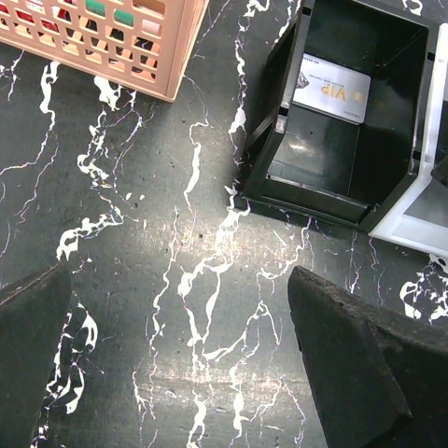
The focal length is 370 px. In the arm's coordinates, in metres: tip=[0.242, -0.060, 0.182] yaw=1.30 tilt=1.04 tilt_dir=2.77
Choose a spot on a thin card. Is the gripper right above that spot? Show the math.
Thin card: at (331, 89)
Spot straight below the gripper: (150, 280)
Error right in the image ≈ 0.175 m
Error up in the image ≈ 0.188 m
Image right, in the arm's axes = (cos(yaw), sin(yaw)) = (cos(1.30), sin(1.30)) = (0.267, 0.964)
Image up, in the arm's axes = (-sin(yaw), cos(yaw)) = (-0.964, 0.267)
Move = error right × image right + error up × image up = 0.175 × (0.267, 0.964) + 0.188 × (-0.964, 0.267) = (-0.135, 0.219) m
New position = tip + move = (0.242, -0.060) + (-0.135, 0.219) = (0.107, 0.159) m
Distance to move = √((-0.135)² + 0.219²) = 0.257 m
Lined up (within 0.02 m)? 0.257 ≥ 0.02, so no
